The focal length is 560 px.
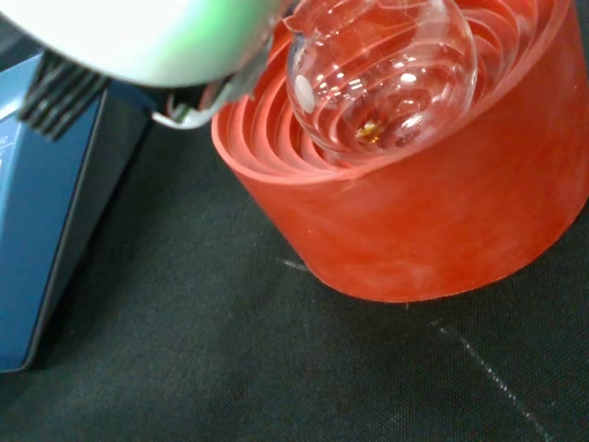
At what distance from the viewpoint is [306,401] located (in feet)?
0.467

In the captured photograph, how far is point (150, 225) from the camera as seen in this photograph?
23.0 cm

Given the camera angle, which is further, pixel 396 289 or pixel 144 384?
pixel 144 384

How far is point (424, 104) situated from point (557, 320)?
6.0 cm

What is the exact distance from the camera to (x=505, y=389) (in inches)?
4.77

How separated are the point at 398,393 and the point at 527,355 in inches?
1.17

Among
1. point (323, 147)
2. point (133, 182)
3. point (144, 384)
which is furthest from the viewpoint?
point (133, 182)

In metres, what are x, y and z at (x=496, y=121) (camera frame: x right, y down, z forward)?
(0.039, -0.020, 0.110)

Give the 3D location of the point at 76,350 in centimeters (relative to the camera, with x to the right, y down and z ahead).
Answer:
(-7.8, 4.6, 20.1)

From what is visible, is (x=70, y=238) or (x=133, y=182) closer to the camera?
(x=70, y=238)

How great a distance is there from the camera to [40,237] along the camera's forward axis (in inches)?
8.19

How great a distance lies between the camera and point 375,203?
0.119 meters

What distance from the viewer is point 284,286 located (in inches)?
6.76

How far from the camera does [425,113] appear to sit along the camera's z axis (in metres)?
0.142

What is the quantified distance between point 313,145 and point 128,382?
0.094 metres

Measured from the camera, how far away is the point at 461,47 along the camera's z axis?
0.462ft

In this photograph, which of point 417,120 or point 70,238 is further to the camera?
point 70,238

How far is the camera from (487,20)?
0.148 m

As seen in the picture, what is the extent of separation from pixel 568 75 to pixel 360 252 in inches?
2.31

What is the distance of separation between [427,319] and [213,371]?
0.211ft

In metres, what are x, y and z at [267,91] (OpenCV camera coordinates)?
(-0.009, -0.039, 0.168)

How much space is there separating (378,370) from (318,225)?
0.039 meters

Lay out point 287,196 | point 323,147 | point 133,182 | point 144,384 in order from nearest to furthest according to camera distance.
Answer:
1. point 287,196
2. point 323,147
3. point 144,384
4. point 133,182
